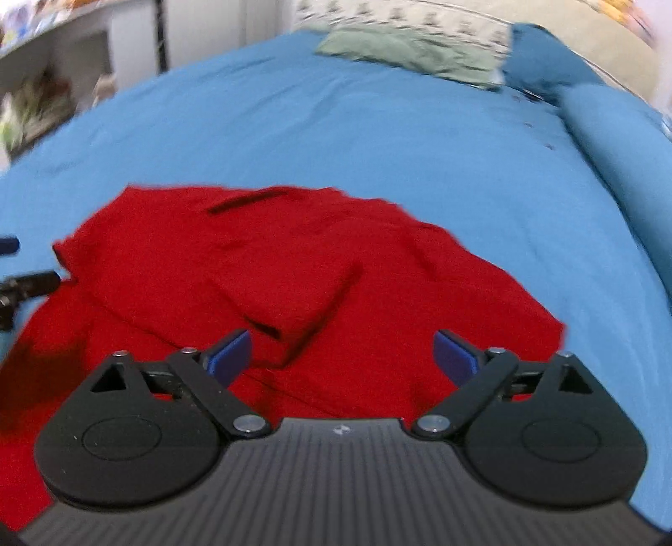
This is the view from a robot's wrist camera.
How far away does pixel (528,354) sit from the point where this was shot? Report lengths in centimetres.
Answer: 21.5 centimetres.
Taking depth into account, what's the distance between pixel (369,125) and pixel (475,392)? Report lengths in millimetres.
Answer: 496 millimetres.
